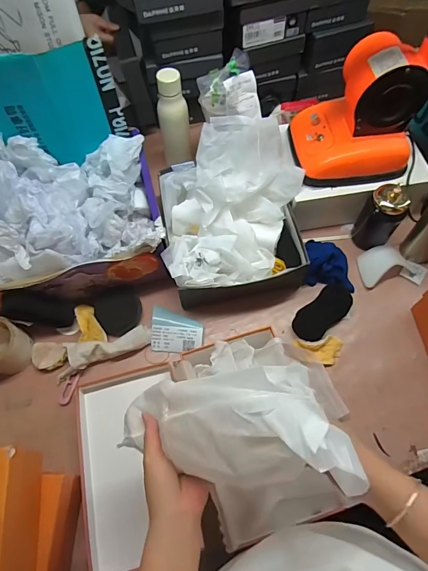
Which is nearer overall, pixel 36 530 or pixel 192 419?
pixel 192 419

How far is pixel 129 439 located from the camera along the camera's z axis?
1.430 feet

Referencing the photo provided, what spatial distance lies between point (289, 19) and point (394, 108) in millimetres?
354

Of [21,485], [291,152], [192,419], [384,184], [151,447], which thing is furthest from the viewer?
[291,152]

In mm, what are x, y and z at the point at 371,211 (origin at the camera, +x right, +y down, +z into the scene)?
(318, -150, 712)

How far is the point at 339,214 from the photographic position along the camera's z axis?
0.824 metres

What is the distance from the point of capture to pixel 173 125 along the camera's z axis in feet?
2.554

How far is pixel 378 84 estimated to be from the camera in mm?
584

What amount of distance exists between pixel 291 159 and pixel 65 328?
0.588 meters

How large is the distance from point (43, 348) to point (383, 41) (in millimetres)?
833

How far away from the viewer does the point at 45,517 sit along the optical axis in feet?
1.662

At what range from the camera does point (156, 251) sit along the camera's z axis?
2.148 feet

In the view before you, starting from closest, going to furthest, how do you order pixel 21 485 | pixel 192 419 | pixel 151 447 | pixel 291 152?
1. pixel 192 419
2. pixel 151 447
3. pixel 21 485
4. pixel 291 152

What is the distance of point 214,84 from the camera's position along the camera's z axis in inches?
26.65

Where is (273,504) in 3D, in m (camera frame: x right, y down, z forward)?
(0.089, 0.330, 0.532)

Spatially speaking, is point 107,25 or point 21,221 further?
point 107,25

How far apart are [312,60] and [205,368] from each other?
2.565ft

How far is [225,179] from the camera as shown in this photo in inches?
26.34

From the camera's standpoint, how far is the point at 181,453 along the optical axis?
0.385m

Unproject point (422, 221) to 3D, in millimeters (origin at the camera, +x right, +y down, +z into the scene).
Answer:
(411, -126, 696)

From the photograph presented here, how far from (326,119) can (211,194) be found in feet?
0.922

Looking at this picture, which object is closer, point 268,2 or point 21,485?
point 21,485

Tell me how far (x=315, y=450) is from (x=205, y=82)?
0.658 metres
